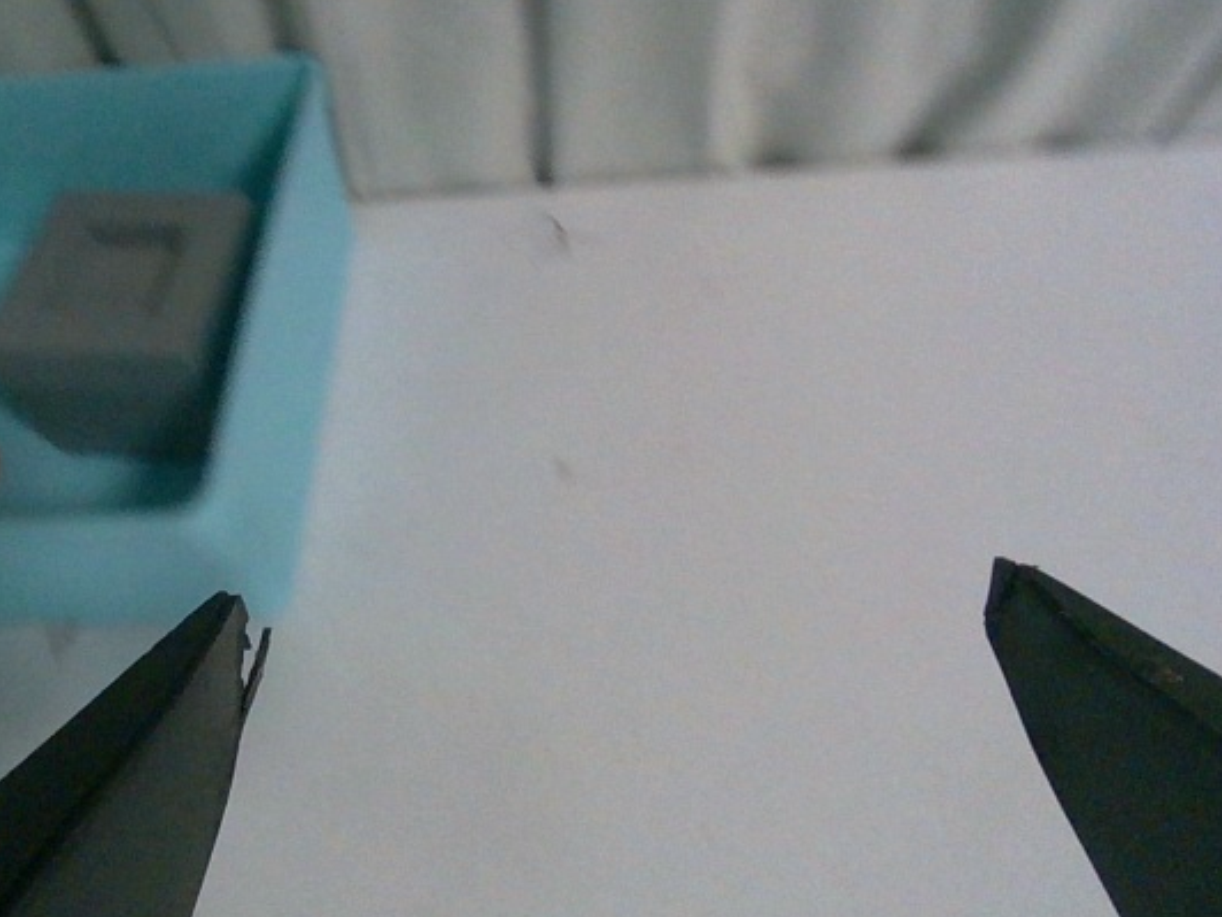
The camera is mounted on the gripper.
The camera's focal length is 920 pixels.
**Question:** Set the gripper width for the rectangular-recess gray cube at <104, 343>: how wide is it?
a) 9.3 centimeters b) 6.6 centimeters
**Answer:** a) 9.3 centimeters

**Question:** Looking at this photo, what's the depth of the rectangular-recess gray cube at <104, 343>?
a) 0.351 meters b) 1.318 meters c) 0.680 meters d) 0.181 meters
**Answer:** a) 0.351 meters

